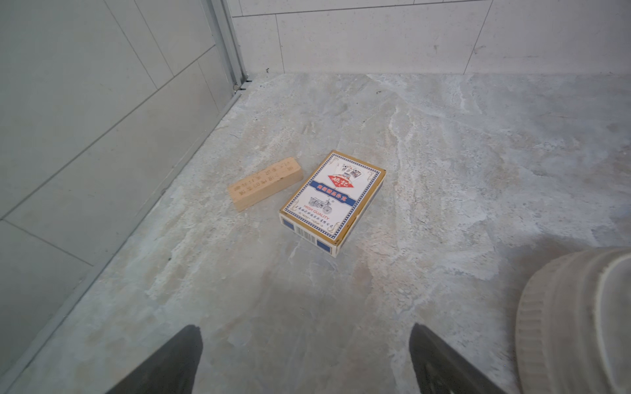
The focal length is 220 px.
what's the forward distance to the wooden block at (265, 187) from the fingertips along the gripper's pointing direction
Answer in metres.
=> 0.134 metres
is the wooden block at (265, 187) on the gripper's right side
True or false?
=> false
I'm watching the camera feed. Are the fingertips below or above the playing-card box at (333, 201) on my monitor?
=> below
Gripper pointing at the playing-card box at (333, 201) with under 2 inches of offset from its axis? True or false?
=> true
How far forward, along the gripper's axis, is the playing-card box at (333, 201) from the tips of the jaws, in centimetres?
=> 10.5 centimetres
